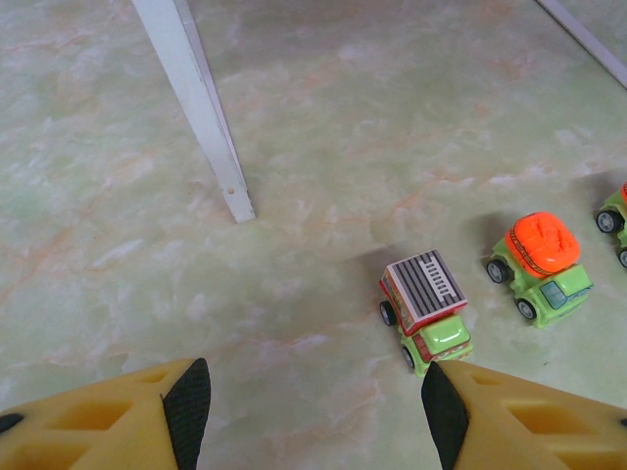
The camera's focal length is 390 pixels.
Where does the white shelf leg seen at (195, 98) sit laterally compared with the fingertips?
=> Roughly 4.8 centimeters to the left for the white shelf leg seen at (195, 98).
Where does the striped-top car seen at (427, 308) sit laterally compared with the fingertips?
=> Roughly 4.7 centimeters to the right for the striped-top car seen at (427, 308).
Where does the orange-top car seen at (541, 264) sit laterally compared with the fingertips?
=> Roughly 10.3 centimeters to the right for the orange-top car seen at (541, 264).
Distance of the white shelf leg seen at (195, 98) from the lens?
=> Looks like 14.6 centimeters.
remaining gripper advance to the striped-top car seen at (427, 308)?
=> Around 6.1 centimeters forward.
Based on the hand-eye camera, up or down to aim at the white shelf leg seen at (195, 98)?
=> Up, as the camera sees it.
